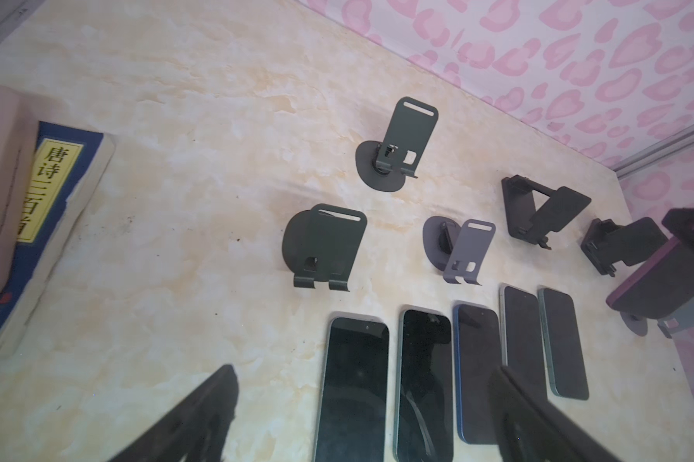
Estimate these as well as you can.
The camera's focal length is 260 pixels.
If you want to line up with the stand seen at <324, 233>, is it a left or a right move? left
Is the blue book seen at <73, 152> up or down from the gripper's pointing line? up
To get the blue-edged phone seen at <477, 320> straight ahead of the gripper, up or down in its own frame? down
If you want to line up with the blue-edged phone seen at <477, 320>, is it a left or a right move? right
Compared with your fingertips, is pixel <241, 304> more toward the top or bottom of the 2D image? top
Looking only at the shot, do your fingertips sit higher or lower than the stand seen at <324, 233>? lower
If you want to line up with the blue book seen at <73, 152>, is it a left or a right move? left
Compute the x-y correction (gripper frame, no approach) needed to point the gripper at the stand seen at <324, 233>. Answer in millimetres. 33mm left, 24mm down
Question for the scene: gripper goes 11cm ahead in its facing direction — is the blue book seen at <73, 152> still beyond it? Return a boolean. true
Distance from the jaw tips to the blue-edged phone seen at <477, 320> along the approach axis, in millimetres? 201mm
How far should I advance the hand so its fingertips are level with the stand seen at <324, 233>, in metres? 0.160m
